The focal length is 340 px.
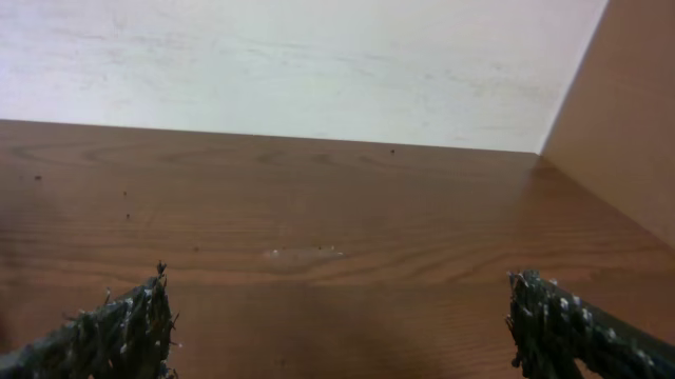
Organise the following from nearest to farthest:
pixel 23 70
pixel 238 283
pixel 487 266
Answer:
pixel 238 283 → pixel 487 266 → pixel 23 70

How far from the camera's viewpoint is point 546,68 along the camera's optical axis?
605 mm

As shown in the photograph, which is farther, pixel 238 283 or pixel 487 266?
pixel 487 266

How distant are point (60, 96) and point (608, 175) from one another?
88.6 cm

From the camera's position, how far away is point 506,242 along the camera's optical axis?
0.41 m

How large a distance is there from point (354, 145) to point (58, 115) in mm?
482

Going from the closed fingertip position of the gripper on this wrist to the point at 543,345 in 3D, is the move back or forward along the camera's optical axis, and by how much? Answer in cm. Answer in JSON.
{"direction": "back", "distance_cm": 1.9}

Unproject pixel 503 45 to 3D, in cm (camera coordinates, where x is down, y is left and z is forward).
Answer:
(-24.1, -28.6, 57.4)

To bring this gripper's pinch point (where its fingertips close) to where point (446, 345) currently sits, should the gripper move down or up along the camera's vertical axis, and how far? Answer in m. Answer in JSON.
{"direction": "down", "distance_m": 0.095}

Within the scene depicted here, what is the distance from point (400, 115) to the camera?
61.3 cm

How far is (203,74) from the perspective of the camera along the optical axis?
53.4 centimetres

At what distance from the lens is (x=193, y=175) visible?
0.47 meters

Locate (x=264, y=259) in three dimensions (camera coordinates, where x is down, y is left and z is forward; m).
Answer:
(0.072, 0.071, 0.346)

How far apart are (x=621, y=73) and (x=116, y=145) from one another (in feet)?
2.63

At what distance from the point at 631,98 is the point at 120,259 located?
726 millimetres

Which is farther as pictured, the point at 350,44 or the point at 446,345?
the point at 350,44

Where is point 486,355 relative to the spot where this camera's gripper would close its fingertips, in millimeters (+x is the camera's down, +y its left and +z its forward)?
(101, -123, 180)

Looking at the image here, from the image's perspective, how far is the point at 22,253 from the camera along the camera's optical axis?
0.32m

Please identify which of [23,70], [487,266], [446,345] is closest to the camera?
[446,345]

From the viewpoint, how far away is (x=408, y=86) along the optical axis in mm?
589

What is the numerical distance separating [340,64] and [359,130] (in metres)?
0.12

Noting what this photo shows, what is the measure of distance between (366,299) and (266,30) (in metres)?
0.42

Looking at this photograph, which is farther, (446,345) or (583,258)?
(583,258)

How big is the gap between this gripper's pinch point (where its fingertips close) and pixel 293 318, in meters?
0.21

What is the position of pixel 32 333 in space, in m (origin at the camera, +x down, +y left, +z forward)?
(0.110, 0.229, 0.257)

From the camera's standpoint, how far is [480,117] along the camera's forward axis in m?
0.64

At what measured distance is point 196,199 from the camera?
42.5 centimetres
